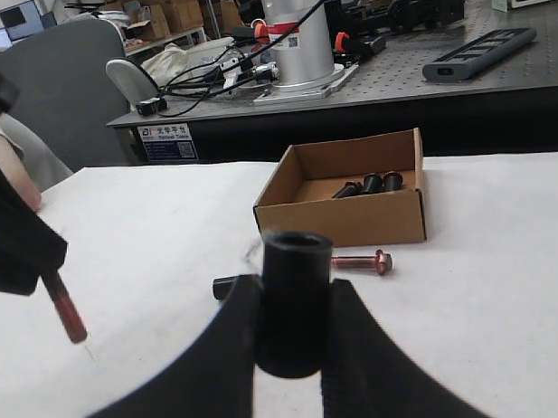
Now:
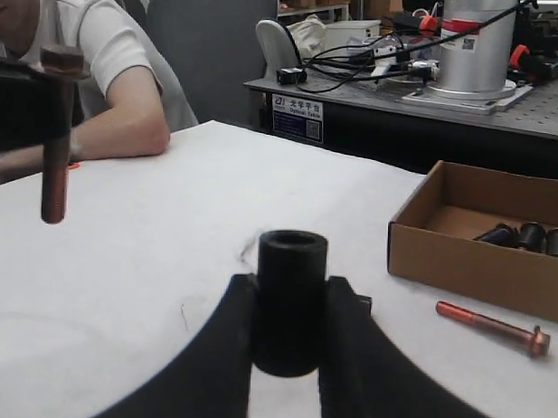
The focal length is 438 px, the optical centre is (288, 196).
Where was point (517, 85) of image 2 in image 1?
[345, 66]
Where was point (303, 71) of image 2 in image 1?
[161, 98]
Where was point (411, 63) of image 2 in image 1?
[255, 69]
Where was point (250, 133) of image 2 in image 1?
[124, 169]
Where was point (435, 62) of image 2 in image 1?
[273, 64]
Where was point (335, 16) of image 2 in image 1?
[194, 40]
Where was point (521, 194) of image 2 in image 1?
[359, 154]
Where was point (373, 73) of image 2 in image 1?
[224, 86]
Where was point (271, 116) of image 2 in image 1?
[143, 148]
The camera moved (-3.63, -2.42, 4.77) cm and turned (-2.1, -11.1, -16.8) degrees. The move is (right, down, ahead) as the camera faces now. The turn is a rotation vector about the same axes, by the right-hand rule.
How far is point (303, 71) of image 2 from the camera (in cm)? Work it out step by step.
Match in image 1: (161, 98)
Lens distortion: small
Without the rotation = (161, 98) rotated by (2.1, 11.1, 16.8) degrees = (282, 65)
Parallax in x = 282 - 303 = -21 px
Pixels from centre = 282 - 288 = -6 px
Depth = (focal length × move right - pixels from centre × move ahead) / parallax = (438 × (-3.63) - (-6) × 4.77) / (-21) = (-1589.94 - (-28.62)) / (-21) = -1561.32 / (-21) = 74.3 cm
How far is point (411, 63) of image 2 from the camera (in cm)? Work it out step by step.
Match in image 1: (255, 69)
Lens distortion: small
Without the rotation = (255, 69) rotated by (2.1, 11.1, 16.8) degrees = (381, 58)
Parallax in x = 381 - 411 = -30 px
Pixels from centre = 381 - 288 = 93 px
Depth = (focal length × move right - pixels from centre × move ahead) / parallax = (438 × (-3.63) - 93 × 4.77) / (-30) = (-1589.94 - 443.61) / (-30) = -2033.55 / (-30) = 67.8 cm
